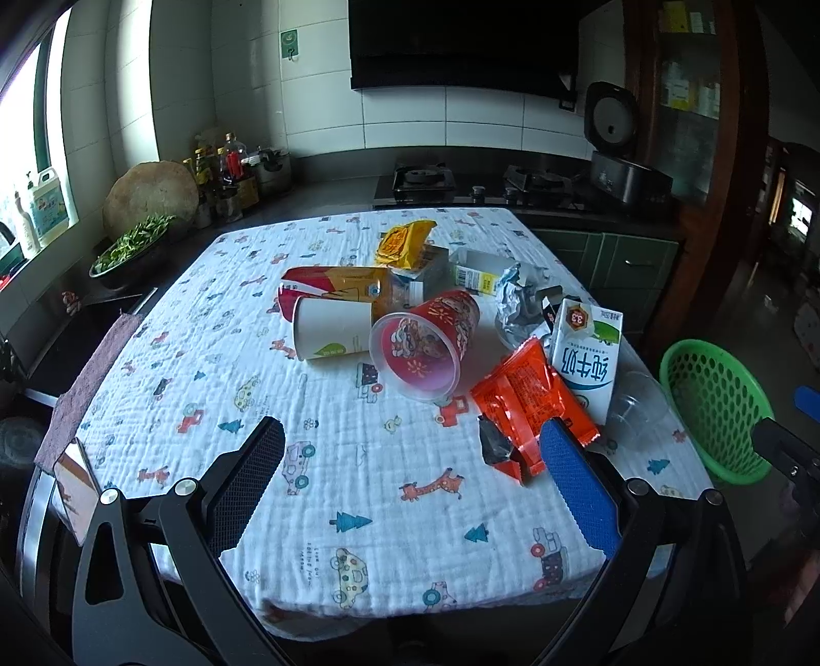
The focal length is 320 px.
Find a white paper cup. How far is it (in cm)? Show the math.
Location: (328, 327)
Edges: (332, 299), (332, 355)
Size in the image = 355 - 299 = 56 px
Physical size ≈ 6.0 cm
Depth = focal length × physical size / size in the image = 320 × 6.0 / 56 = 34.3 cm
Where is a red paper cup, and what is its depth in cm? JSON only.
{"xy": [416, 348], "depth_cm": 33.3}
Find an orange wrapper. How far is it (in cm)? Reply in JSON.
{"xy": [522, 394], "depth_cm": 26.1}
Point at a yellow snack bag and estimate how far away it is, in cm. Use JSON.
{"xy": [400, 248], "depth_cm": 42.3}
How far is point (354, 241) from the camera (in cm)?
61.3
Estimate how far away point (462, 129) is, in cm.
108.2
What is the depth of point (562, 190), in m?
0.957
